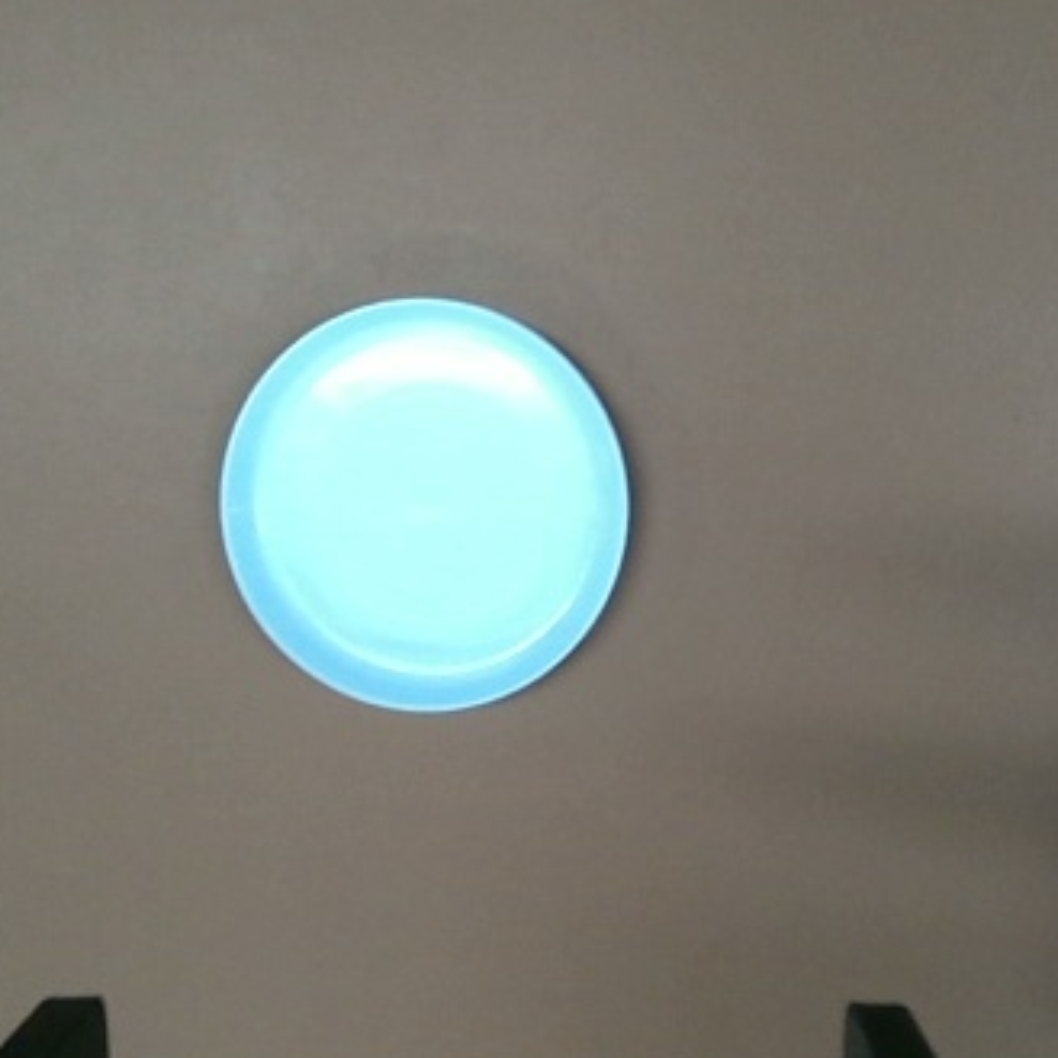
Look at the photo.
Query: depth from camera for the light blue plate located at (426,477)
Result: I'd estimate 22.4 in.
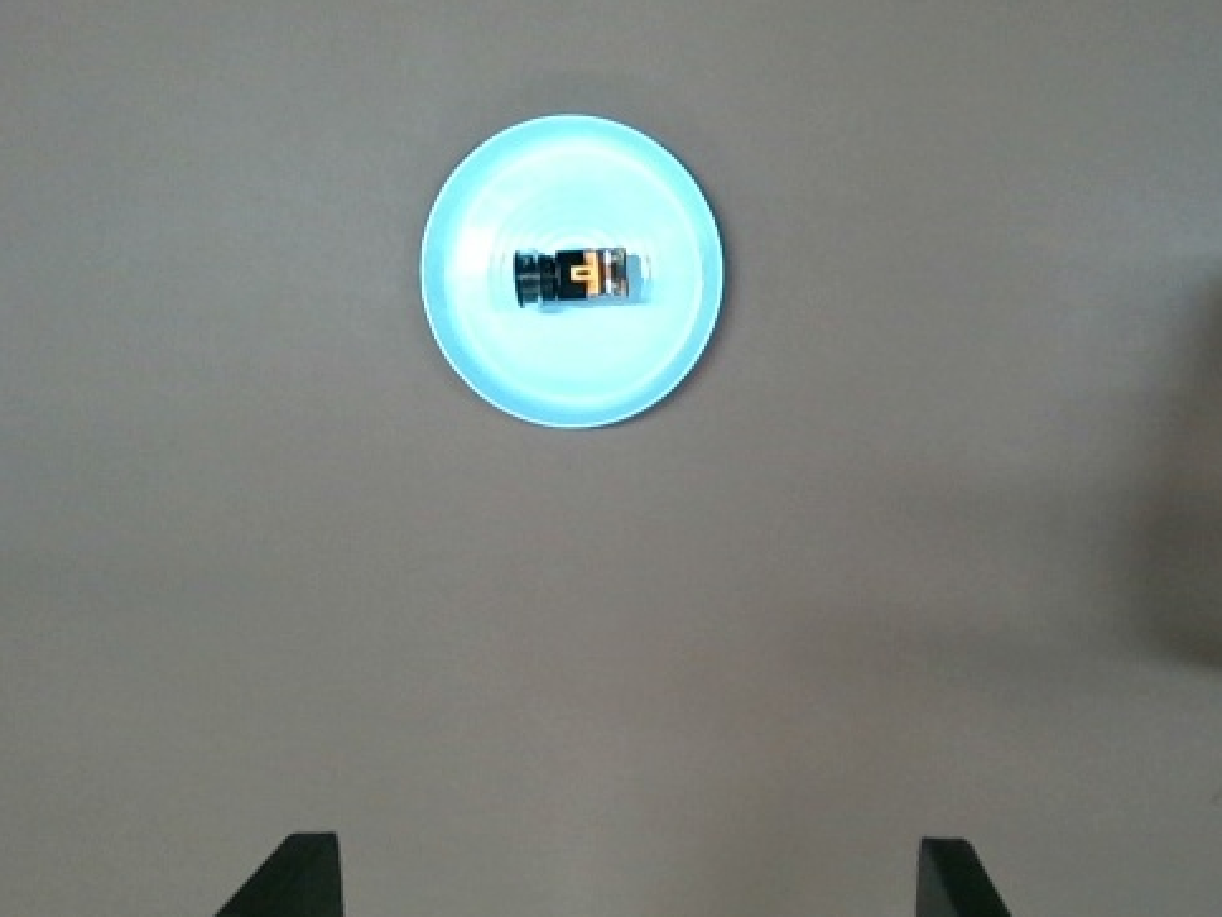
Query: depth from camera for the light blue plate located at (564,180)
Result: I'd estimate 23.3 in.
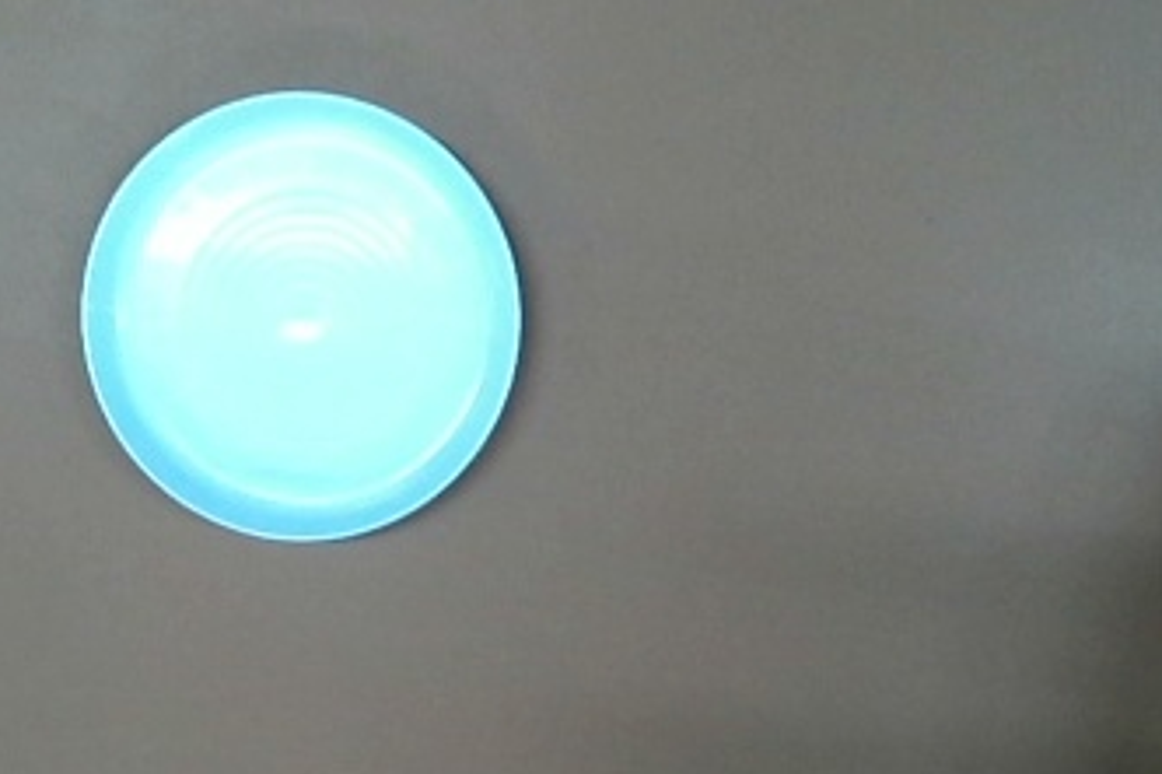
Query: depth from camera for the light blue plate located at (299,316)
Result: I'd estimate 22.7 in.
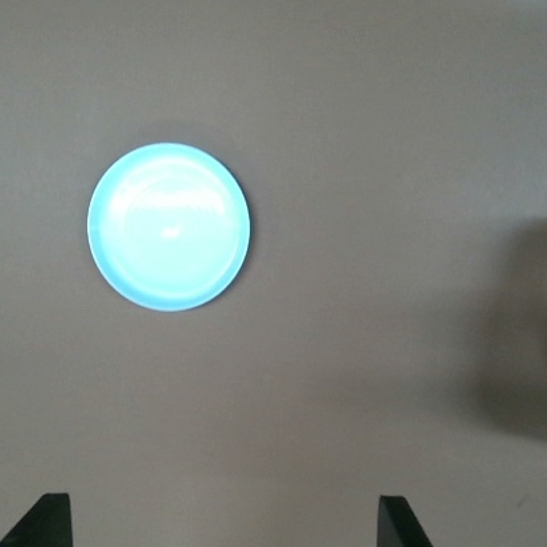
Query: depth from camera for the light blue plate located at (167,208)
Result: I'd estimate 23.3 in.
